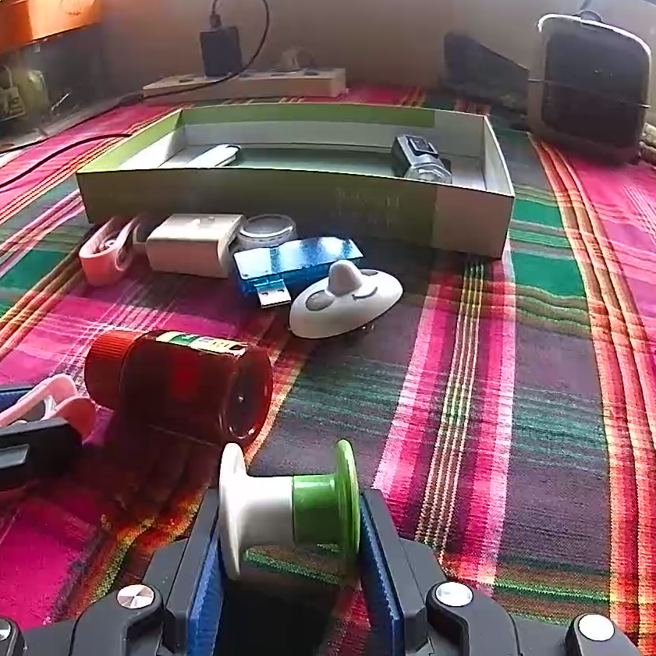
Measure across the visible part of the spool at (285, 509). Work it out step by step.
Real size ≈ 3.1 cm
Edge pixels: (219, 512), (359, 507)
Apparent size = √((359 − 219)² + (512 − 507)²) = 140 px
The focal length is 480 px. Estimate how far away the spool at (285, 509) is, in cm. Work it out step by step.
Depth = focal length × real size ÷ apparent size = 480 × 3.1 ÷ 140 = 10.6 cm
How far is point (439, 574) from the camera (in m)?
0.085
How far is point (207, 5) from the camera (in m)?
0.517
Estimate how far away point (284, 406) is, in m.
0.160
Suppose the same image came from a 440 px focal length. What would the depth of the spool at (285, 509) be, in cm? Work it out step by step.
Depth = focal length × real size ÷ apparent size = 440 × 3.1 ÷ 140 = 9.7 cm
